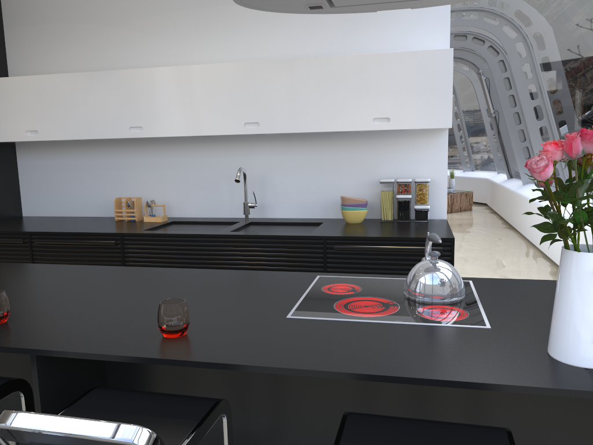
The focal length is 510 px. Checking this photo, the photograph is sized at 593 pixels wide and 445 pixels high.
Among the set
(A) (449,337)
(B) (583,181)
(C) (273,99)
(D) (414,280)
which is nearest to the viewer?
(B) (583,181)

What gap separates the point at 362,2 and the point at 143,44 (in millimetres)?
2815

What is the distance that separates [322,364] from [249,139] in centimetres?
301

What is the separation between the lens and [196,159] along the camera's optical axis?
424 centimetres

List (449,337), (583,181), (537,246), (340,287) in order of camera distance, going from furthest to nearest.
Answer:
(537,246) → (340,287) → (449,337) → (583,181)

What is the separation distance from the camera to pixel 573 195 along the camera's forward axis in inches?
47.6

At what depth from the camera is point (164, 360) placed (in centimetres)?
139

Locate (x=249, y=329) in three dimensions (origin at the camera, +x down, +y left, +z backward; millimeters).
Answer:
(333, 147, -1599)

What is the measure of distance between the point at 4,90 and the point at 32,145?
0.56m

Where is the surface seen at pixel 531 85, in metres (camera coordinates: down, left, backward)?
(-2.00, -3.44, -7.51)

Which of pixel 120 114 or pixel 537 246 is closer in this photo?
pixel 120 114

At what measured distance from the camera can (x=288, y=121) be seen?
12.1 ft

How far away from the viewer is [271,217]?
13.7 feet

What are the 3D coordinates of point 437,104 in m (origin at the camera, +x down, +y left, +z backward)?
(-0.79, -0.94, -3.43)

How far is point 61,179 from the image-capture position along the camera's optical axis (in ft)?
15.0

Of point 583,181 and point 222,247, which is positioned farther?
point 222,247

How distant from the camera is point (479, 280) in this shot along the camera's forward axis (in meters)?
2.10

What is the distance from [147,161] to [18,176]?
130cm

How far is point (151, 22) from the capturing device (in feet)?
13.6

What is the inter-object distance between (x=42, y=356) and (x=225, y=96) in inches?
103

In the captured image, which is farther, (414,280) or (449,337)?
(414,280)

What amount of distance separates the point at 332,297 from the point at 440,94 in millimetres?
2062

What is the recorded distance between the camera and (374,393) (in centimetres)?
161
